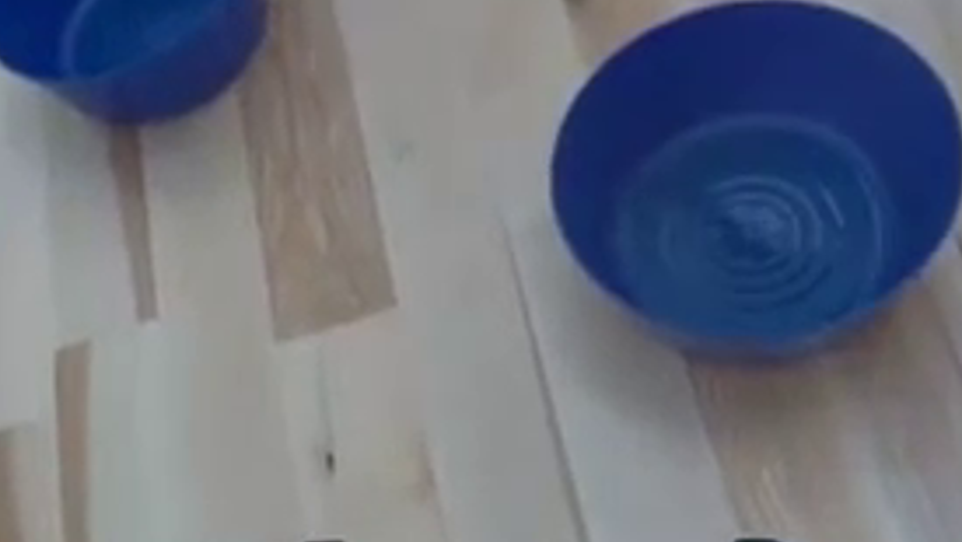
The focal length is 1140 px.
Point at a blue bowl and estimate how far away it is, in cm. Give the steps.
Location: (757, 162)
Edges: (645, 320), (869, 25)
Apparent size = sqrt((869 - 645)^2 + (320 - 25)^2) = 370 px
Actual size: about 11.1 cm
Depth = focal length * actual size / apparent size = 1140 * 11.1 / 370 = 34.2 cm
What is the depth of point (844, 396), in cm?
34.2
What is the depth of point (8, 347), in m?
0.430
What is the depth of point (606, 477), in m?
0.350
